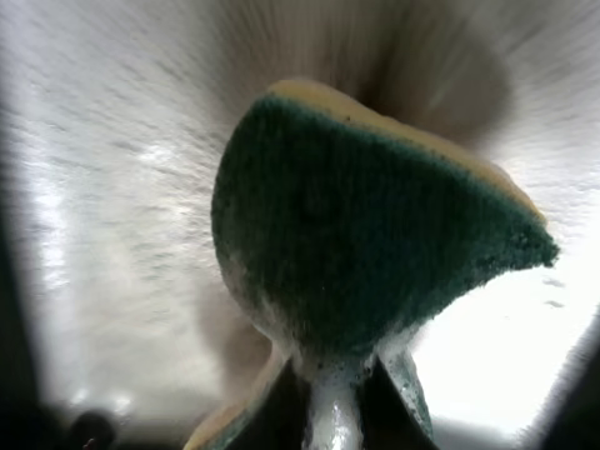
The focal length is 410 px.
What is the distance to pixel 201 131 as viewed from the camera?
110mm

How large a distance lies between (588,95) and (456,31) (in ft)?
0.130

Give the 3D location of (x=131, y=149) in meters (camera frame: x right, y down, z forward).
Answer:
(-0.045, -0.020, 0.113)

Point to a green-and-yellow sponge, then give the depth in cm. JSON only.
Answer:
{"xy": [368, 236], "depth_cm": 7.7}

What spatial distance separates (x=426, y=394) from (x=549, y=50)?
0.119m

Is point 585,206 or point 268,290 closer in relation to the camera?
point 268,290

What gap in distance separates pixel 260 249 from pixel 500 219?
5.1cm

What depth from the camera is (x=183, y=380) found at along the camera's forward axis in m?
0.149

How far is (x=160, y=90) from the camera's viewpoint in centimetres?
10.6

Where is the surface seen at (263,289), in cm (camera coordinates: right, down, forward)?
(-0.7, 1.3, 8.5)

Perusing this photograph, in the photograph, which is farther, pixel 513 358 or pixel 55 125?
pixel 513 358

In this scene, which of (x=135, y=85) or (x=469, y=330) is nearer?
(x=135, y=85)

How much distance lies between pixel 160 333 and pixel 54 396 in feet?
0.162

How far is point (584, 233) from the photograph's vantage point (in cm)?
11.5

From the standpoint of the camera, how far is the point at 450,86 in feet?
0.325

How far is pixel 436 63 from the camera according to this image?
0.097 meters

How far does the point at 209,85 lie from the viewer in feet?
0.343

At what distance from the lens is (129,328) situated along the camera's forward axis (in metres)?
0.140
